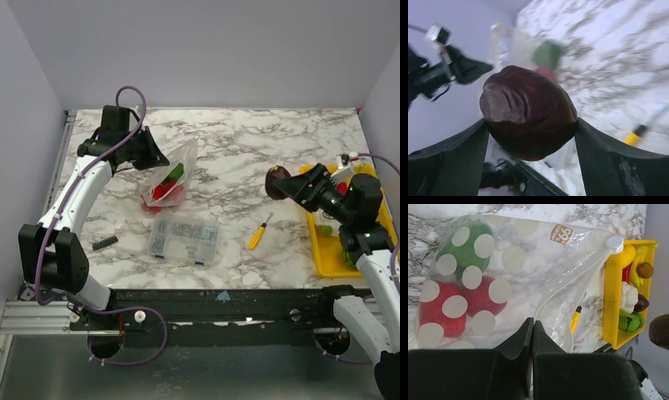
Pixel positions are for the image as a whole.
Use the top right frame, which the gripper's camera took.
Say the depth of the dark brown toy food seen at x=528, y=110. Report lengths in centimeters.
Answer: I'd say 11.2 centimeters.
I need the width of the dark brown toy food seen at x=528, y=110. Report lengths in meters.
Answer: The dark brown toy food seen at x=528, y=110: about 0.066 meters.
